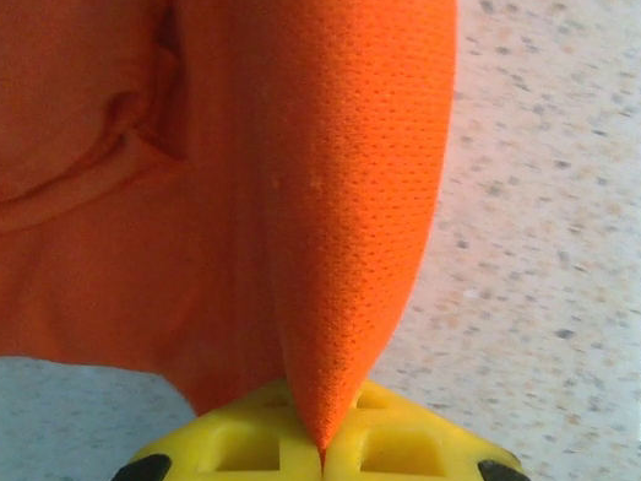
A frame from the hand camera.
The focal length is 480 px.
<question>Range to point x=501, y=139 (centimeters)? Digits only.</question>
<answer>17.7</answer>
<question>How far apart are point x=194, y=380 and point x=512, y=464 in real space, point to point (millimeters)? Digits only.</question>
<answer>176</answer>
